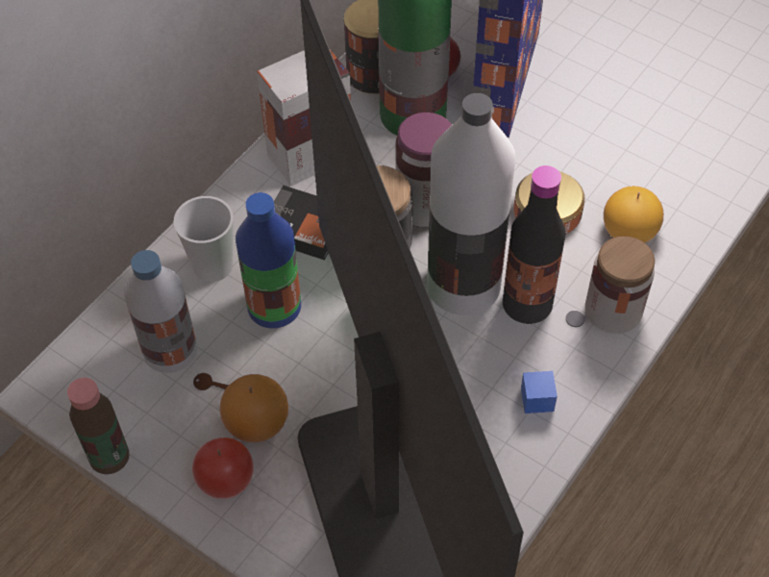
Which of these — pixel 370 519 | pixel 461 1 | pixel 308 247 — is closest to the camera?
pixel 370 519

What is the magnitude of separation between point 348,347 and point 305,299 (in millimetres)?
85

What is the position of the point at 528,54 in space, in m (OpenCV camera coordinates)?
(0.187, -0.305, 1.637)

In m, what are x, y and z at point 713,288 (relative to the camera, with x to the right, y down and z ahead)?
(0.610, -0.001, 2.326)

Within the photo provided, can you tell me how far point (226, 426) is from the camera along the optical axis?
1.35m

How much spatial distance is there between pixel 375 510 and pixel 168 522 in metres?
0.22

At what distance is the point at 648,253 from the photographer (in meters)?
1.39

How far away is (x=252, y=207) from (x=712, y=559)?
1.10m

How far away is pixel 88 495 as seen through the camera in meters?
2.10

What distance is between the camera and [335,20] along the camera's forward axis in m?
2.39

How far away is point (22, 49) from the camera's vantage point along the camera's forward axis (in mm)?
1691

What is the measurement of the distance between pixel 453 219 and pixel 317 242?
0.23m

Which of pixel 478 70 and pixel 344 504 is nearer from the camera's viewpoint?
pixel 344 504

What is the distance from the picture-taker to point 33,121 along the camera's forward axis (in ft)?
5.85

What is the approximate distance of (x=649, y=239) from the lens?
1501mm

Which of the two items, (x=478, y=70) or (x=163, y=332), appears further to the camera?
(x=478, y=70)

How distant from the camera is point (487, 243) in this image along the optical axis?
1.36 m
